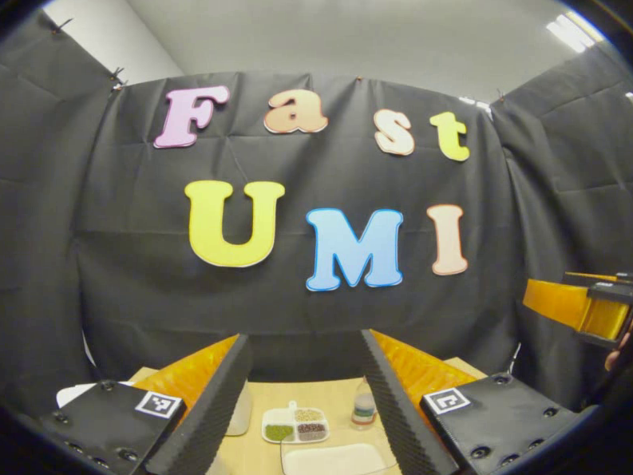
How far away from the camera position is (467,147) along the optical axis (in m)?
0.958

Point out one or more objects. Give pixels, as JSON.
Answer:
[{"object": "table", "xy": [266, 471]}]

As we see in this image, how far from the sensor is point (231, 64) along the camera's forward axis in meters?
1.875

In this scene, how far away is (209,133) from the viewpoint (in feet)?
2.719

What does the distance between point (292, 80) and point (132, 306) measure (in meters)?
1.216

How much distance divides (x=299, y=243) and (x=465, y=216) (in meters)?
0.688

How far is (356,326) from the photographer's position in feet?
2.838

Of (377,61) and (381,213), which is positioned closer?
(381,213)

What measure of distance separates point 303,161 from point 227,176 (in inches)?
10.91

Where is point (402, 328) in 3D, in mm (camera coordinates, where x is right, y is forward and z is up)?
(328, 869, -390)

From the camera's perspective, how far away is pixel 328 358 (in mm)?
849

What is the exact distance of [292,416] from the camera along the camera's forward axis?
574 mm

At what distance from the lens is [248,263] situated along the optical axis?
816mm

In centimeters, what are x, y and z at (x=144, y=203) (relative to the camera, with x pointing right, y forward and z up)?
(-62.1, 76.1, 13.3)

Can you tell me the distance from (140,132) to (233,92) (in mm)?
436

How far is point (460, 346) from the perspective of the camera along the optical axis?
2.869 ft

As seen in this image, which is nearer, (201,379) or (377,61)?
(201,379)

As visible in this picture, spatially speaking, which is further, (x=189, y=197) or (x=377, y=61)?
(x=377, y=61)
